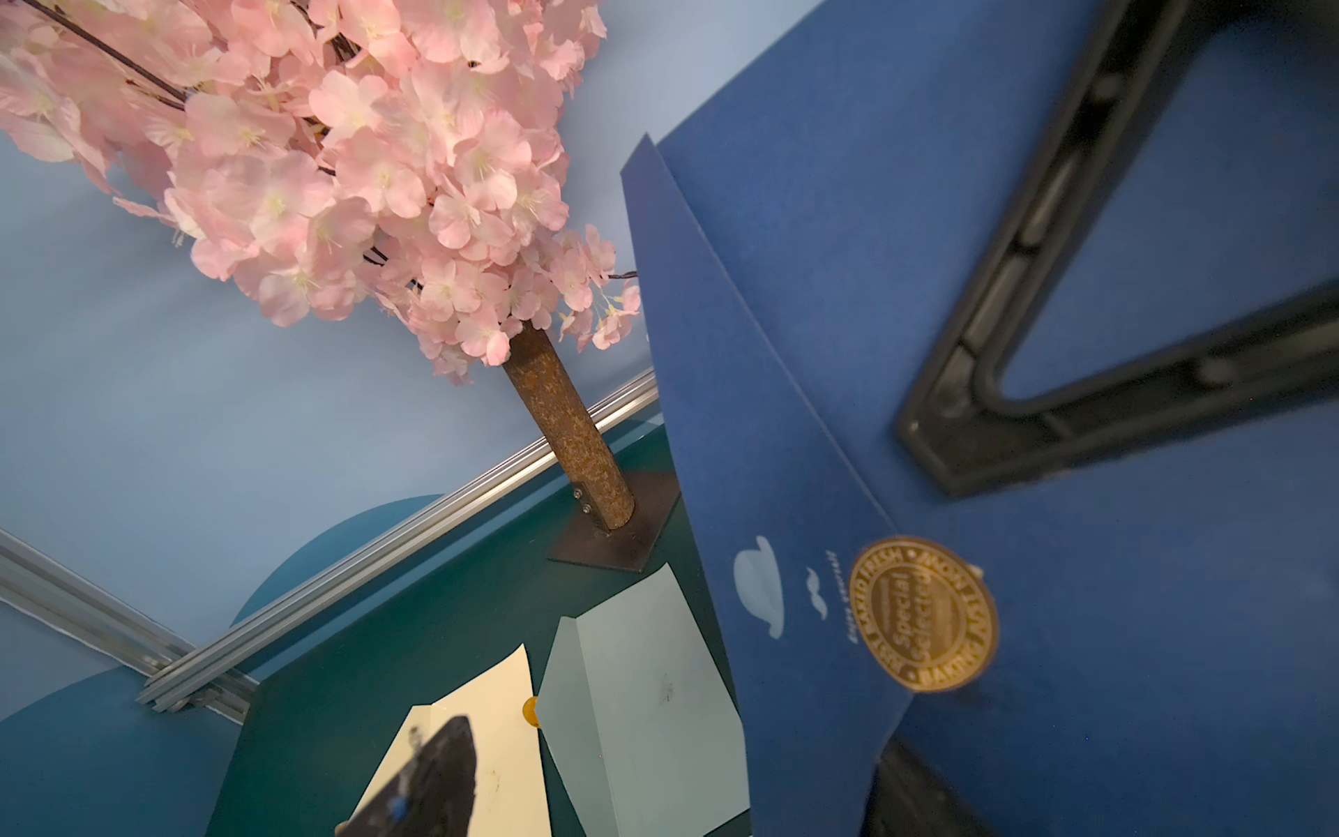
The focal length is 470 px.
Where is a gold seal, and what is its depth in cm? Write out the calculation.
Pixel: (924, 616)
Endpoints: (861, 634), (989, 591)
Size in the image = √((989 - 861)² + (634 - 591)²) = 135 px
Actual size ≈ 2.0 cm
Depth = focal length × actual size / size in the image = 470 × 2.0 / 135 = 7.0 cm
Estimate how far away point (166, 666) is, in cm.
53.5
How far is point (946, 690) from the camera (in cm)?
7.0
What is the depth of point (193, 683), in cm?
52.9
